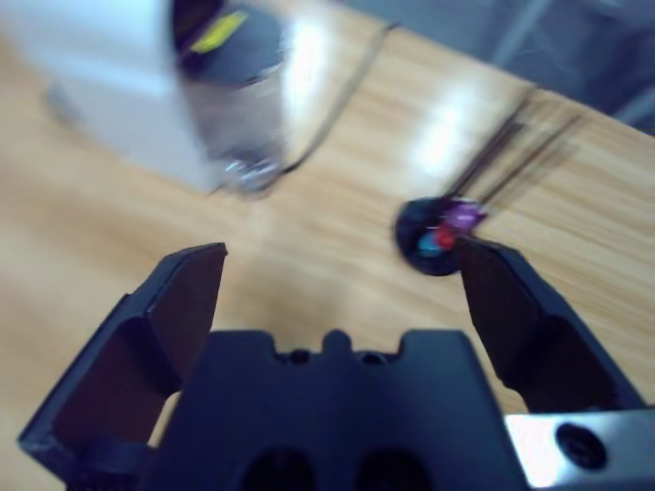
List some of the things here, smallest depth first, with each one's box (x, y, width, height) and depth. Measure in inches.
clear plastic container: [182, 6, 104, 187]; 9.4 in
black round container: [394, 197, 66, 79]; 15.4 in
black cable: [282, 23, 118, 151]; 20.3 in

